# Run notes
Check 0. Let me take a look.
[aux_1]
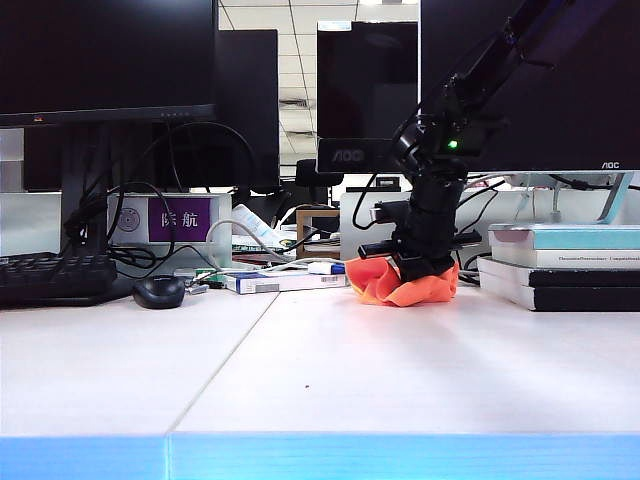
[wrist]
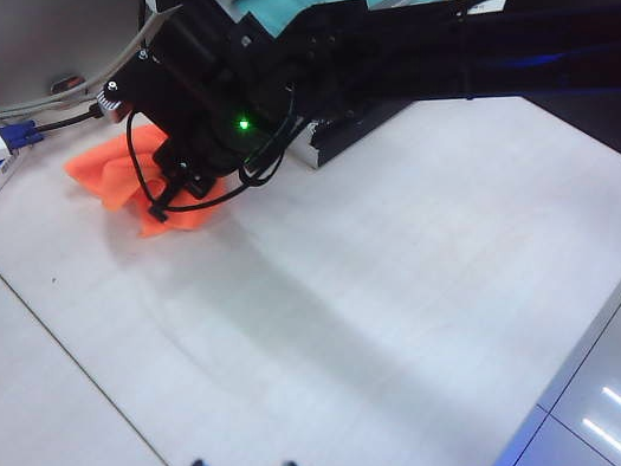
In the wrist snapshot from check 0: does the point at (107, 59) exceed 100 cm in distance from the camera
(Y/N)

N

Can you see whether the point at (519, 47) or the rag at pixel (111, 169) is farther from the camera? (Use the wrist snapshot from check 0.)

rag at pixel (111, 169)

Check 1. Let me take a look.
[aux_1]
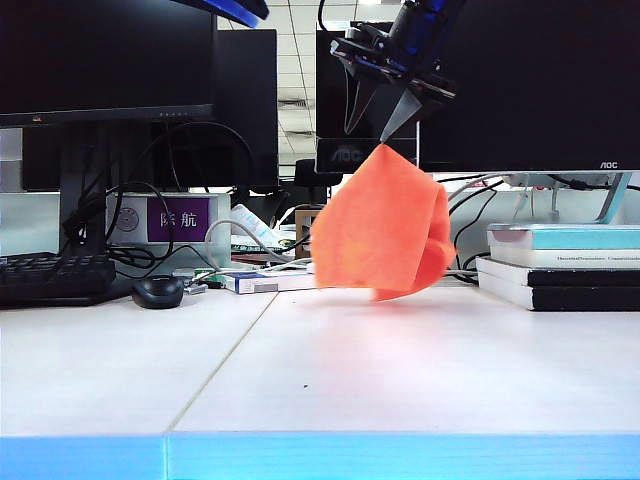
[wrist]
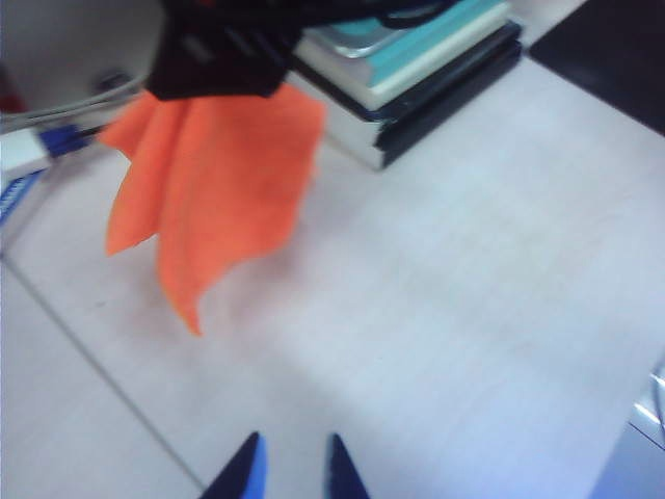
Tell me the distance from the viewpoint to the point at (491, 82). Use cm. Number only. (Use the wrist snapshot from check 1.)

60.2

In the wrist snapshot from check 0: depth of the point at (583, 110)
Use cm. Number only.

73.5

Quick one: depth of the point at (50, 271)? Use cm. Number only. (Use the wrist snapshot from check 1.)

41.5

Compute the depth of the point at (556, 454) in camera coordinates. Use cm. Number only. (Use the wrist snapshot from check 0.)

121.5

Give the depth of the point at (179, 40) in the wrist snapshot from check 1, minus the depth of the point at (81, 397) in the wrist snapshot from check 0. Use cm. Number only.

-22.6

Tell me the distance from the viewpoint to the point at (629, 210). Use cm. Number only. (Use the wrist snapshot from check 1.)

52.1

